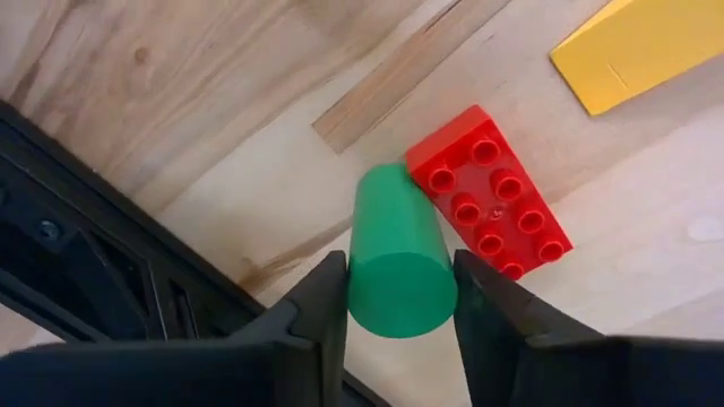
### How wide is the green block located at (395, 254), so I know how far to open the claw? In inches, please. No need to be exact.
I'd say 1 in.

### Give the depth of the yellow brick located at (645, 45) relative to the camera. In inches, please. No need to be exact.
About 4 in from the camera.

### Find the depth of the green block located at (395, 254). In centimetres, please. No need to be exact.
Close to 9 cm.

